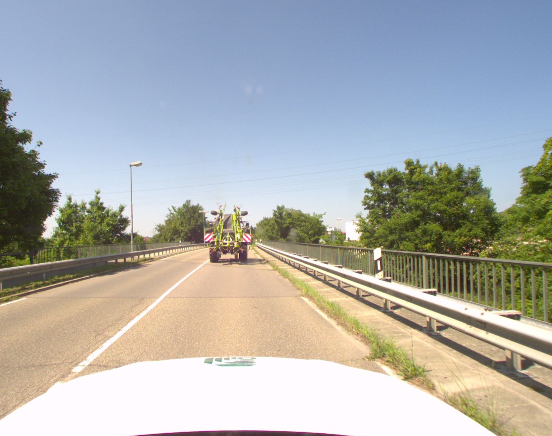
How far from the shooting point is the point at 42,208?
13.9m

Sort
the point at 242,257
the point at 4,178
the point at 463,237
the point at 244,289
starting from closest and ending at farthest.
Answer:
the point at 244,289 → the point at 4,178 → the point at 242,257 → the point at 463,237

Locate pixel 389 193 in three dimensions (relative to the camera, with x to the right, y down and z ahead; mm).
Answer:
(10753, -2229, 33991)

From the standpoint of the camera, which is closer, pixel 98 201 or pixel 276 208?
pixel 98 201

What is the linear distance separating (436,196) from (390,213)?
971 centimetres

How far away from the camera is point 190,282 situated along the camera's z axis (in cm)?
1062

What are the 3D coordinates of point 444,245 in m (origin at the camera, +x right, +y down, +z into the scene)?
(13.53, 2.32, 29.15)

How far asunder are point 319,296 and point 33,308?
650cm

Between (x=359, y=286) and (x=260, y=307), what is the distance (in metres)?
2.06

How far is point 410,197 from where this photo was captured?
32.6 m

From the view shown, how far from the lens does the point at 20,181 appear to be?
12.5 m

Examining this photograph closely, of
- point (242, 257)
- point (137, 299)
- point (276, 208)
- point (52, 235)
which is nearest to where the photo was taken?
point (137, 299)

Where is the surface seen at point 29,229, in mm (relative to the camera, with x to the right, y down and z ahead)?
(-13577, 597, 15714)

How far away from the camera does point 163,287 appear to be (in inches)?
370

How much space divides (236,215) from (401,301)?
41.7 feet

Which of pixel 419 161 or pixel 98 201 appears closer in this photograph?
pixel 98 201

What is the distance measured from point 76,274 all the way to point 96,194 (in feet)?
75.2

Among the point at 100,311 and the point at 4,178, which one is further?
the point at 4,178

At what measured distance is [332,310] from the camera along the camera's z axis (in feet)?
20.7

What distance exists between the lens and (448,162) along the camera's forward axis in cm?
3549

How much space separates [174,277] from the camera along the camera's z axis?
11813 millimetres

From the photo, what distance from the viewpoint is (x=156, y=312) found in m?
6.32

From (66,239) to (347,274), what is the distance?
29257 mm
